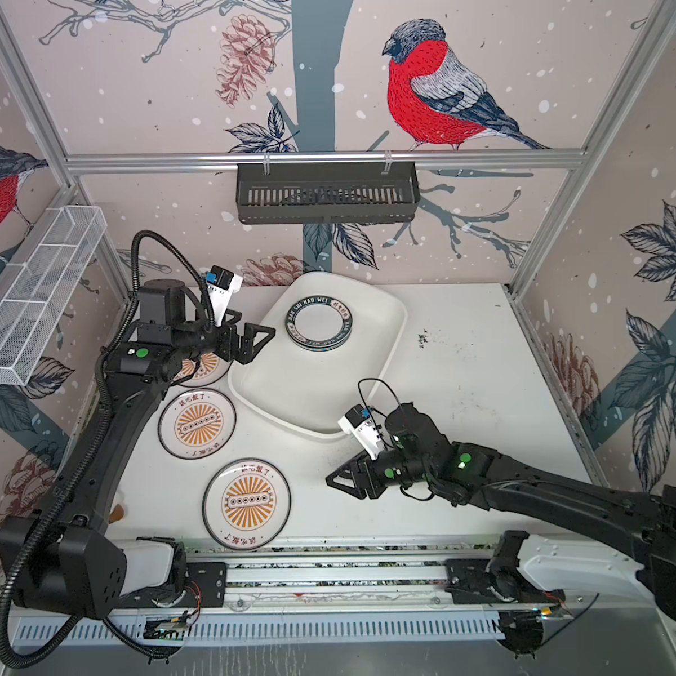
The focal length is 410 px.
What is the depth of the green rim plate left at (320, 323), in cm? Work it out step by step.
True span ≈ 18.6 cm
Opposite edges: (285, 323), (354, 323)
Span in pixels = 354 − 285 = 69 px
Distance = focal length × true span ÷ span in pixels = 410 × 18.6 ÷ 69 = 110.5 cm
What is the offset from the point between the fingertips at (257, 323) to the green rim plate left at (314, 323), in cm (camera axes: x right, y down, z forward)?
11.9, -0.2, 36.6
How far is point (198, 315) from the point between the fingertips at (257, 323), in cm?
10.9
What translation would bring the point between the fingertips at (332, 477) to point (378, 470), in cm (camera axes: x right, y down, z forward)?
7.0, -3.9, -7.5
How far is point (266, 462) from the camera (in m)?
0.885
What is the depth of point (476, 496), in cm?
56.7
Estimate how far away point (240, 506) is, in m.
0.837
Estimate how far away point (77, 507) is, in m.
0.411
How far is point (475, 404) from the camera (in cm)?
99.1
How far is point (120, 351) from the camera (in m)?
0.546
